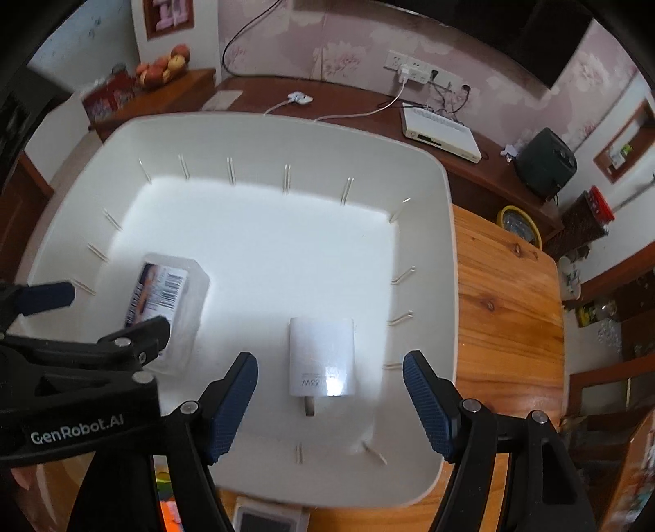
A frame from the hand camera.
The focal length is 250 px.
Between the wooden table at (508, 295) and the surface at (418, 332), the one more in the foreground is the surface at (418, 332).
The surface at (194, 142) appears at a camera distance of 0.181 metres.
Between the surface at (502, 177) and the surface at (260, 371), the object deeper in the scene is the surface at (502, 177).
The additional distance from the camera to the surface at (491, 240), beyond the surface at (315, 241), is 0.042 metres.
